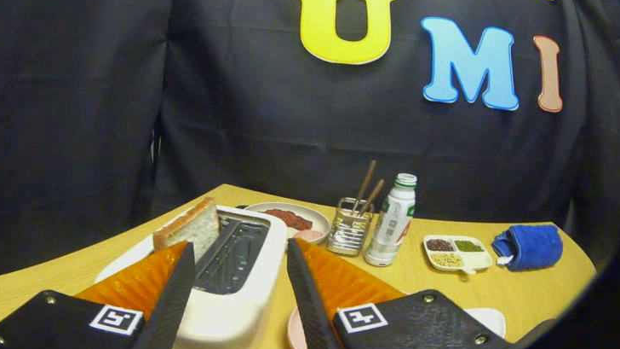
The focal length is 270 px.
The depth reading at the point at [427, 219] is 76.5 centimetres.
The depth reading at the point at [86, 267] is 33.2 centimetres.
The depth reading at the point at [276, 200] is 81.2 centimetres.
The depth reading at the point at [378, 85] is 73.4 centimetres.
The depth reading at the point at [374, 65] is 71.8 centimetres.
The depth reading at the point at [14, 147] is 34.9 centimetres.
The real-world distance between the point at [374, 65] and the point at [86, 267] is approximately 87.9 centimetres.
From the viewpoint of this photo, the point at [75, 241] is 57.5 centimetres away.
